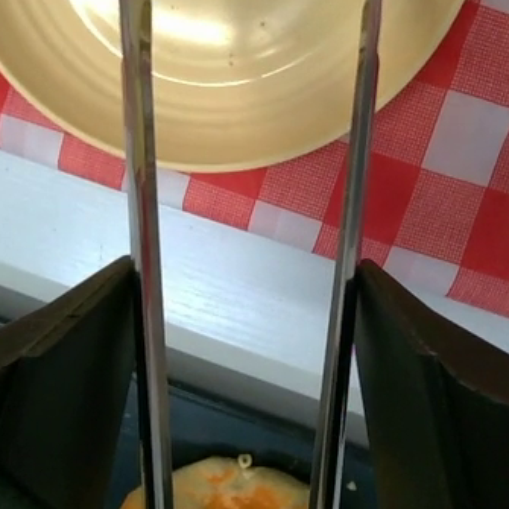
Measured against the yellow plate @ (257, 23), the red checked cloth @ (500, 210) falls to the right in the image.
The vertical direction in the picture that takes the red checked cloth @ (500, 210) to the yellow plate @ (257, 23) is up.
